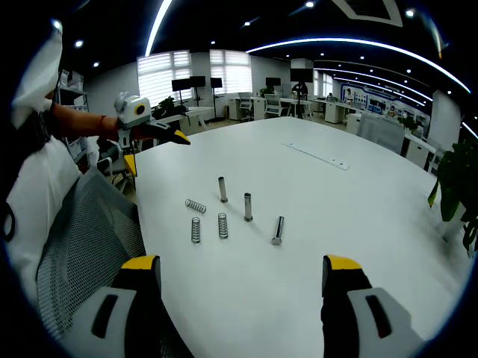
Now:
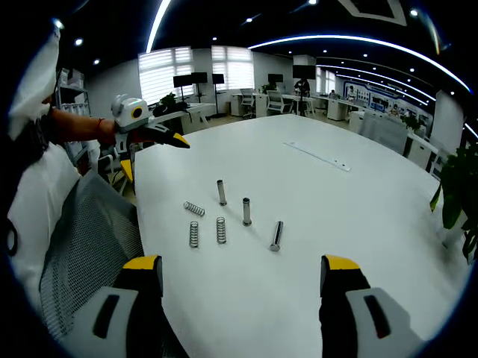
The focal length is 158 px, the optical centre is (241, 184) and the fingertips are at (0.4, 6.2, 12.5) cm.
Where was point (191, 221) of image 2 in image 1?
[193, 217]
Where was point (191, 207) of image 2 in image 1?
[192, 204]
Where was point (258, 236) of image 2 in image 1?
[259, 231]
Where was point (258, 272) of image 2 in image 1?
[260, 266]
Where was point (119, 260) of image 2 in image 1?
[118, 257]
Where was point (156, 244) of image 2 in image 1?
[157, 240]
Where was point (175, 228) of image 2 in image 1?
[176, 225]
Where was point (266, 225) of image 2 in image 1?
[267, 221]
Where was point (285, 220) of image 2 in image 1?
[285, 215]
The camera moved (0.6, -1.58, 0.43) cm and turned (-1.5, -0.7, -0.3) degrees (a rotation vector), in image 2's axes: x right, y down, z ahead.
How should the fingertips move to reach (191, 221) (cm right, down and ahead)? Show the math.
In image 1: (193, 217)
Lens distortion: small
Without the rotation = (193, 217) rotated by (1.5, 0.7, 0.3) degrees = (195, 212)
Disparity in y = 212 − 221 = -9 px, too small to triangulate
Estimated depth ≈ 29.1 cm
Right of the camera ≈ -9.8 cm
Down from the camera ≈ 7.2 cm
From the fingertips = (right, down, depth) − fingertips = (-9.8, 7.2, 29.1) − (0.4, 6.2, 12.5) = (-10.2, 1.0, 16.6) cm
Between the fingers? no
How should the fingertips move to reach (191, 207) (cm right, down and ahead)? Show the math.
In image 1: (192, 204)
Lens distortion: small
Without the rotation = (192, 204) rotated by (1.5, 0.7, 0.3) degrees = (194, 199)
Disparity in y = 199 − 207 = -8 px, too small to triangulate
Estimated depth ≈ 32.8 cm
Right of the camera ≈ -10.9 cm
Down from the camera ≈ 5.0 cm
From the fingertips = (right, down, depth) − fingertips = (-10.9, 5.0, 32.8) − (0.4, 6.2, 12.5) = (-11.3, -1.2, 20.3) cm
Between the fingers? no
